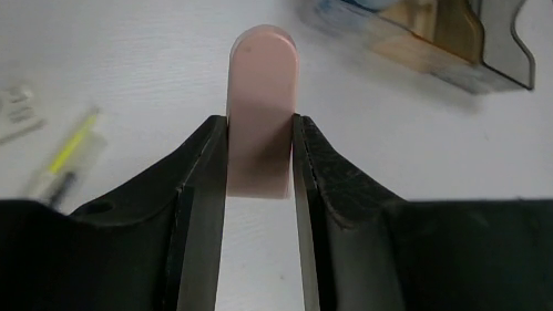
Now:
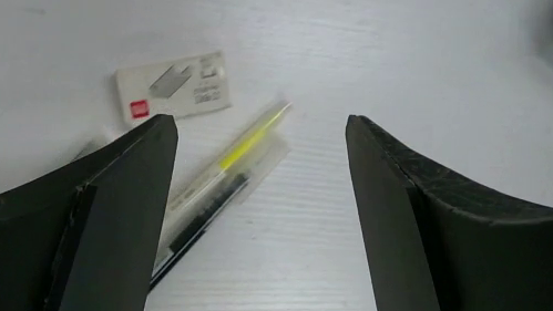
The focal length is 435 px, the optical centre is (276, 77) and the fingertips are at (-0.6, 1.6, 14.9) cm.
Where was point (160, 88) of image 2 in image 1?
out of view
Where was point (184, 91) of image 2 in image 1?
out of view
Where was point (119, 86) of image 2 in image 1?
out of view
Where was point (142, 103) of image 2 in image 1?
out of view
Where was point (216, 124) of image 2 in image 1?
[38, 138]
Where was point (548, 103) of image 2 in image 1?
[319, 57]
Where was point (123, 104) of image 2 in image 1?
out of view
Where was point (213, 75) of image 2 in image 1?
[23, 99]
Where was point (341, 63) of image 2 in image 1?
[138, 66]
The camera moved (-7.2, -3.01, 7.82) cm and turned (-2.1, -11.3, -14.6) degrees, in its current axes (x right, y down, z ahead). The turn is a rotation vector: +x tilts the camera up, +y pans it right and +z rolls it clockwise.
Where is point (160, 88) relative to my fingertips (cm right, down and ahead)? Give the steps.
In image 1: out of view, so can't triangulate
Estimated depth: about 22.1 cm
Right of the camera = (x - centre x) * depth / focal length = (160 - 276) * 22.1 / 435 = -5.9 cm
Down from the camera = (y - centre y) * depth / focal length = (88 - 77) * 22.1 / 435 = 0.6 cm
From the fingertips = (right, down, depth) - fingertips = (-5.9, 0.6, 22.1) - (-0.6, 1.6, 14.9) = (-5.3, -1.0, 7.2) cm
Between the fingers? no
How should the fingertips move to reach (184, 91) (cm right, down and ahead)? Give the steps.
In image 1: out of view, so can't triangulate
Estimated depth: about 22.4 cm
Right of the camera = (x - centre x) * depth / focal length = (184 - 276) * 22.4 / 435 = -4.7 cm
Down from the camera = (y - centre y) * depth / focal length = (91 - 77) * 22.4 / 435 = 0.7 cm
From the fingertips = (right, down, depth) - fingertips = (-4.7, 0.7, 22.4) - (-0.6, 1.6, 14.9) = (-4.1, -0.9, 7.5) cm
Between the fingers? no
